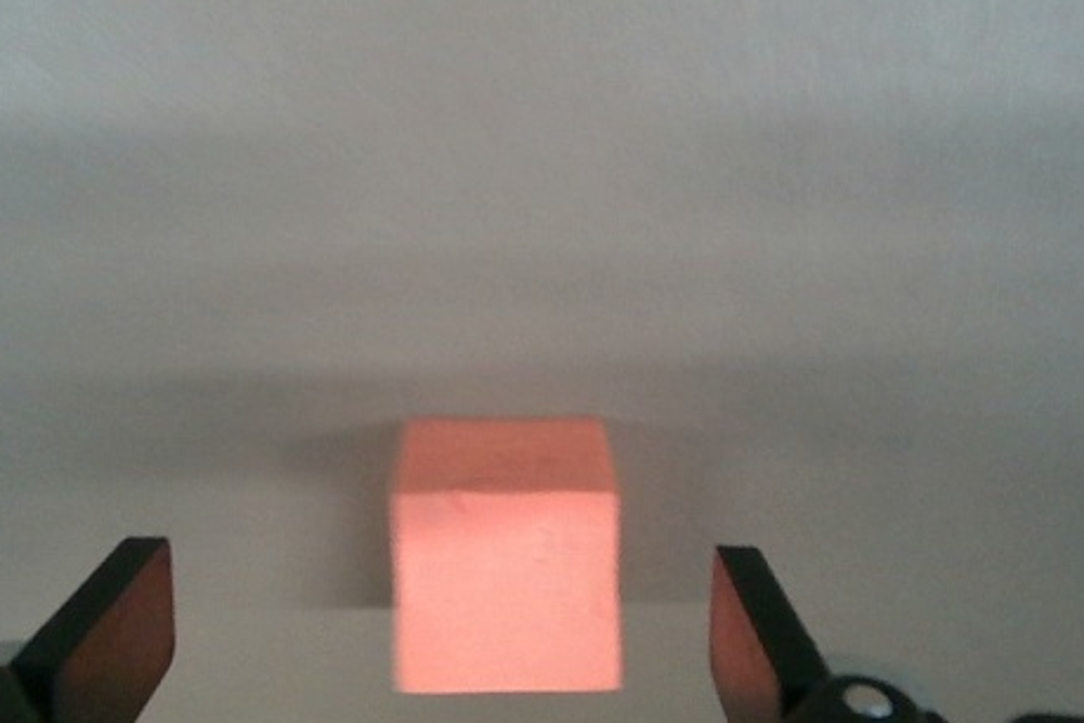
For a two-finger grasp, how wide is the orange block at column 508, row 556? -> 2.4 inches
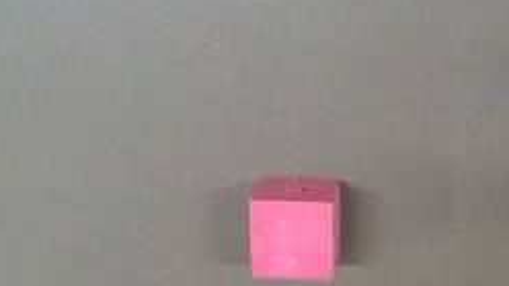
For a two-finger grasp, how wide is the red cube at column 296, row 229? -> 2.6 inches
